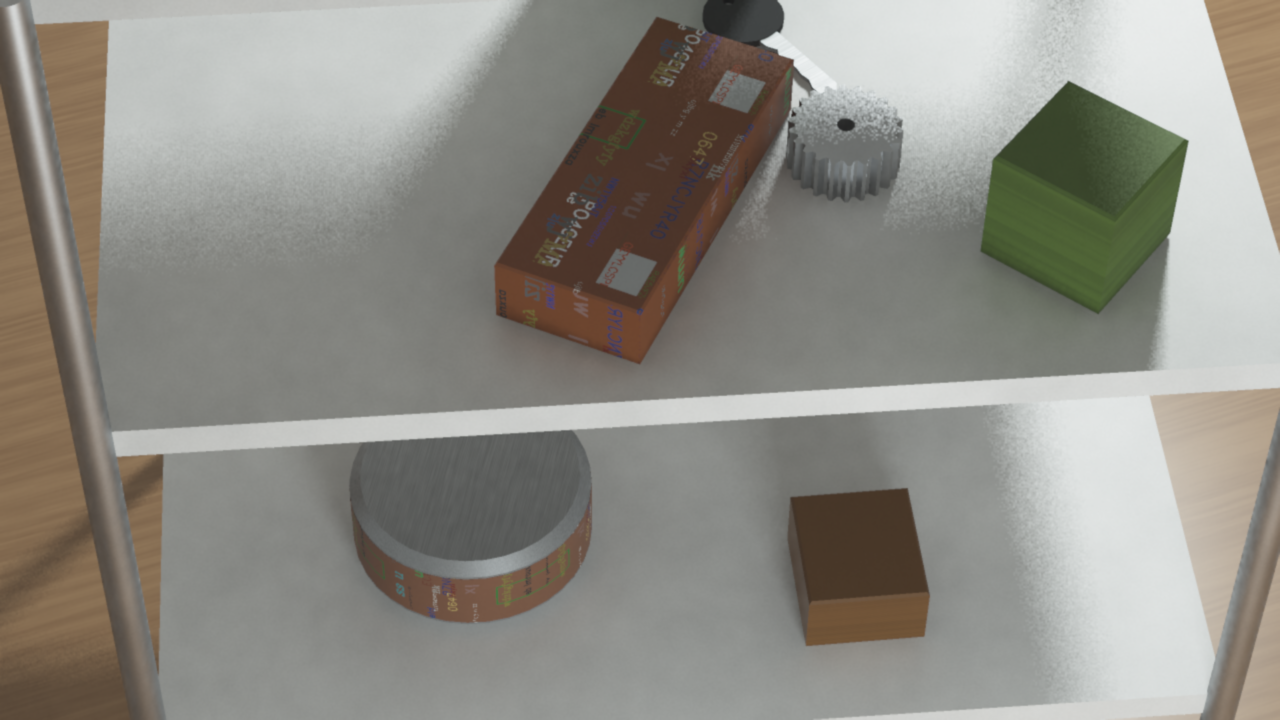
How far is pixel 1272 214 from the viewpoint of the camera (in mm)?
1473

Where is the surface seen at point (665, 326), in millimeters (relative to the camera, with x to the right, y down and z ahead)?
(8, -10, 940)

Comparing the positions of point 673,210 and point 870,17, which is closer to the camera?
point 673,210

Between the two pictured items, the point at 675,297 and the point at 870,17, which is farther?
the point at 870,17

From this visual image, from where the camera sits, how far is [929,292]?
0.950 meters

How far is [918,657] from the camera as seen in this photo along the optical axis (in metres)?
1.074

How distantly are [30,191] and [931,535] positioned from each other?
0.405 meters

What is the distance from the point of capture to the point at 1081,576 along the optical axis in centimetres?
109.7

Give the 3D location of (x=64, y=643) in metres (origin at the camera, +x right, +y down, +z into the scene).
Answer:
(-0.243, 0.120, 1.303)

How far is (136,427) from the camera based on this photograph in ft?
2.992

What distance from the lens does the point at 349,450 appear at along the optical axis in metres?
1.132

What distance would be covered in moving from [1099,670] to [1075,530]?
0.061m

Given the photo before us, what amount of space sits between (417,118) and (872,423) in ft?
0.779

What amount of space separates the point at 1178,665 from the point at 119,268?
39.2cm

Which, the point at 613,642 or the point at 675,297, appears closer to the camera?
the point at 675,297

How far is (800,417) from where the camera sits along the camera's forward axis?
114.5 cm

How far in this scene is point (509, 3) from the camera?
40.72 inches
